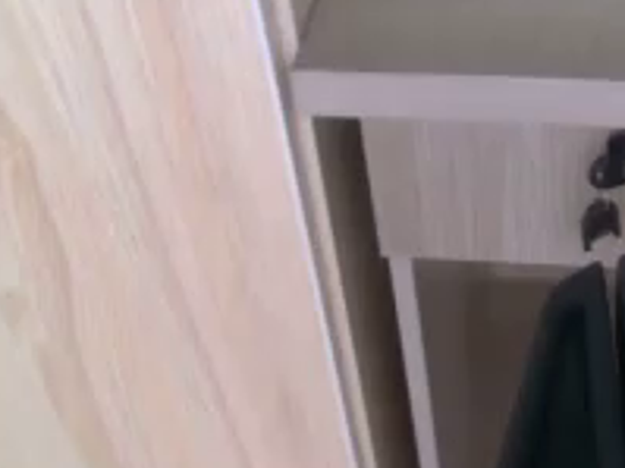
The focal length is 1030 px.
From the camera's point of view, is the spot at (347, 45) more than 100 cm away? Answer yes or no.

No

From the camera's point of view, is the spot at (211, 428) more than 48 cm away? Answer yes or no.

Yes

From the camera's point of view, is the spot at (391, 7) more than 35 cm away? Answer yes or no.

Yes

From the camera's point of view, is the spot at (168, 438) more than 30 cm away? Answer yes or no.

Yes

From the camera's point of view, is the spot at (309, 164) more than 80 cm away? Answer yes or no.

No

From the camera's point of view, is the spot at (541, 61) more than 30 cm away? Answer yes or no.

Yes

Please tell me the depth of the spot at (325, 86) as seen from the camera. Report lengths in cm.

Close to 53.2 cm.

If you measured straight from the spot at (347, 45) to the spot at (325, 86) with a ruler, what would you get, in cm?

They're about 2.8 cm apart.

